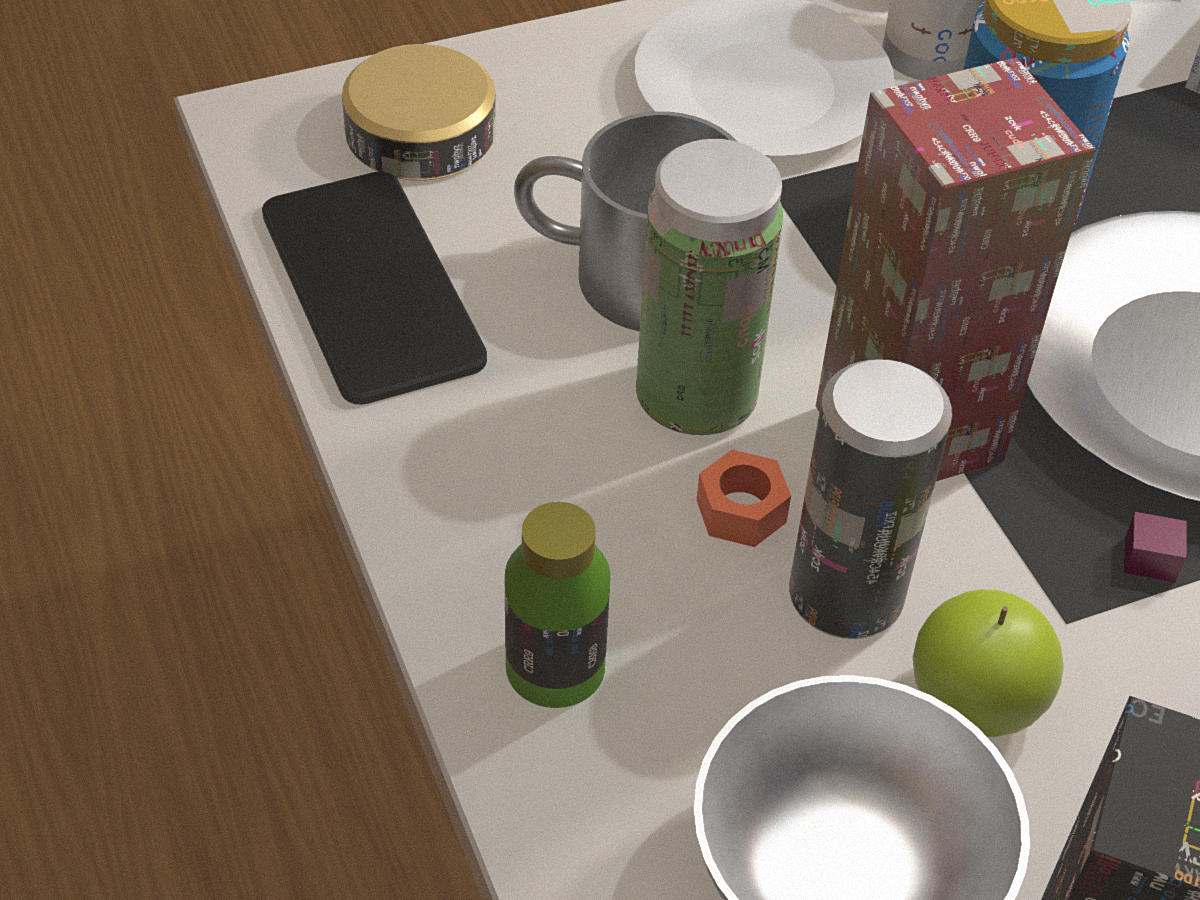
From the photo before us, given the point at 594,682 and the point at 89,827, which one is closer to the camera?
the point at 594,682

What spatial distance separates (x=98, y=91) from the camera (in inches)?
87.02

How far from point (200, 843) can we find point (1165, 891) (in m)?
1.146

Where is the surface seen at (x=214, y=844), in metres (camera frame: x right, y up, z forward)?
(-0.320, -0.328, 1.572)

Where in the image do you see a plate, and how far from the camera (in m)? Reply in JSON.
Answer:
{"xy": [765, 71], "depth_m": 1.117}

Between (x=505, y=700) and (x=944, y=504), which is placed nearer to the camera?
(x=505, y=700)

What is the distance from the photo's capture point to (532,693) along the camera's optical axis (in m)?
0.821

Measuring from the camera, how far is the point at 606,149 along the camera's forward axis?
973 mm

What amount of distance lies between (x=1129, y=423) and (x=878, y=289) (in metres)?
0.180

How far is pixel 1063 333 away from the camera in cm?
97.2

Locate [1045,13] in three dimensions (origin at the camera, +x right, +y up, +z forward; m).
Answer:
(0.217, 0.212, 0.920)

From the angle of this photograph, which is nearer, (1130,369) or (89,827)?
(1130,369)

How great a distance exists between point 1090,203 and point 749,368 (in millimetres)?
272

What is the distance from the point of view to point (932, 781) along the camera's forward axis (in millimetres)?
787

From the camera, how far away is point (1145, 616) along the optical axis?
86.9 centimetres

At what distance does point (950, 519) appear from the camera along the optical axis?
2.963 ft

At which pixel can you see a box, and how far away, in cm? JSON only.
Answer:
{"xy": [959, 243], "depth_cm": 78.9}

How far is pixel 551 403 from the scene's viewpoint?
944mm

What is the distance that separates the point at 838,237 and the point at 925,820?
0.364 metres
